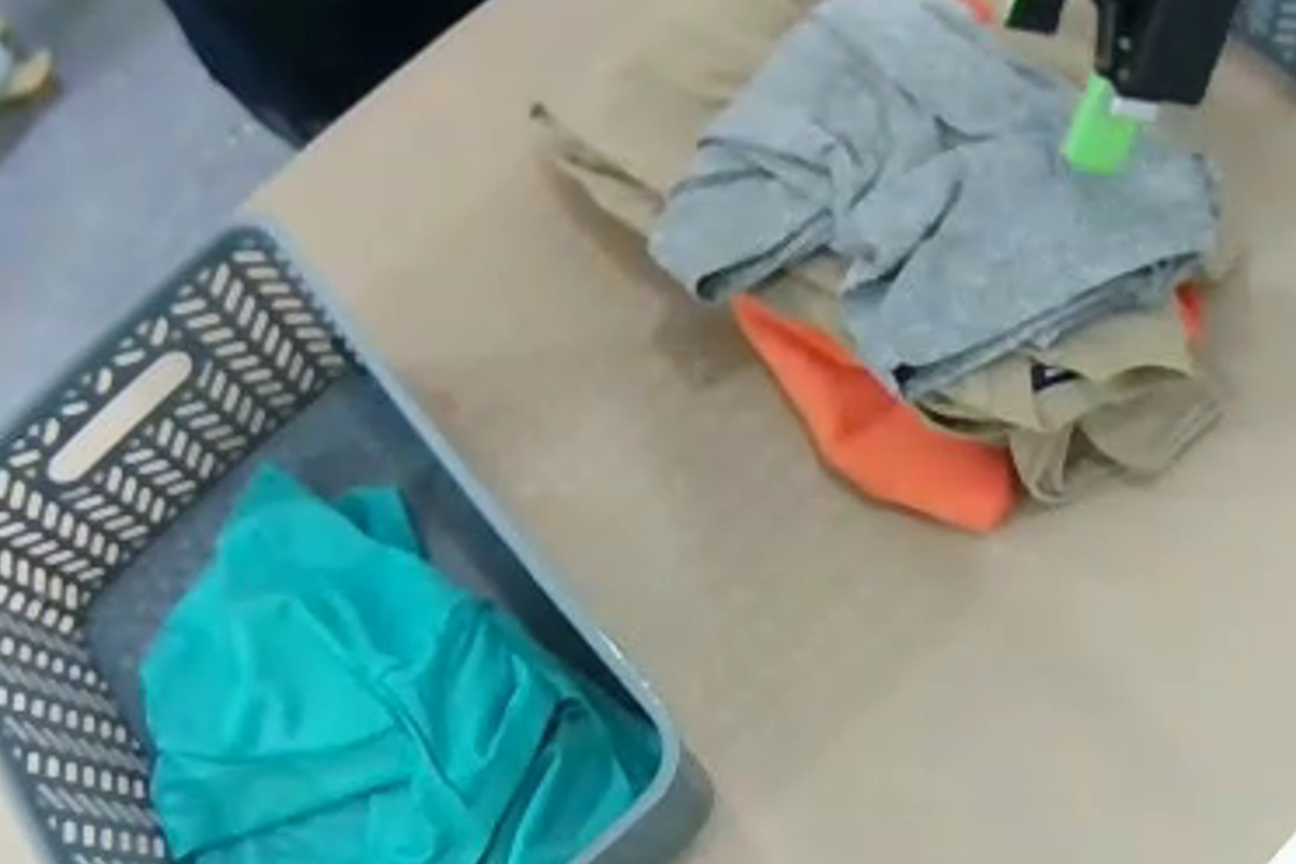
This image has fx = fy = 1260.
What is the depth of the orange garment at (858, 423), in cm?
55.3
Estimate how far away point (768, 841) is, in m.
0.502
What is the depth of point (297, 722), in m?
0.476
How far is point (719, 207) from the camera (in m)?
0.513
